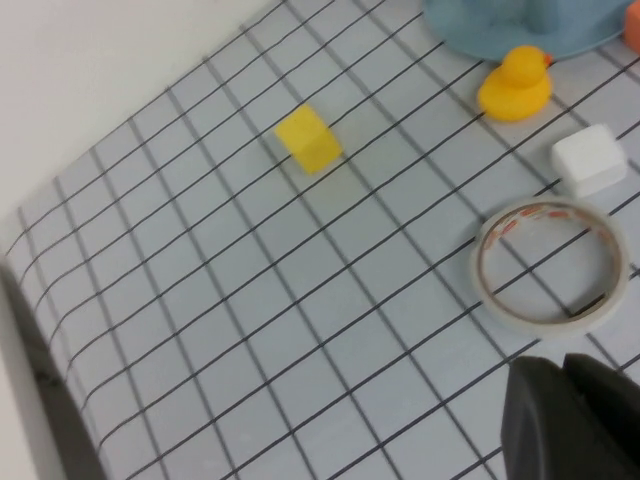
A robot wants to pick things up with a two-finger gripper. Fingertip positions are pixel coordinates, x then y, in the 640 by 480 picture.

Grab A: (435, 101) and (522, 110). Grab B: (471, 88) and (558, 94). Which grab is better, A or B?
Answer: B

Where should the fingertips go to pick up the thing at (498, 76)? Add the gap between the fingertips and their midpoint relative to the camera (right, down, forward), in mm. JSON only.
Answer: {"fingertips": [[464, 105], [565, 81]], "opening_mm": 70, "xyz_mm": [140, -111, 446]}

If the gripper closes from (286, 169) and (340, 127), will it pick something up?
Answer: Yes

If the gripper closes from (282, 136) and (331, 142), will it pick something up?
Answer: No

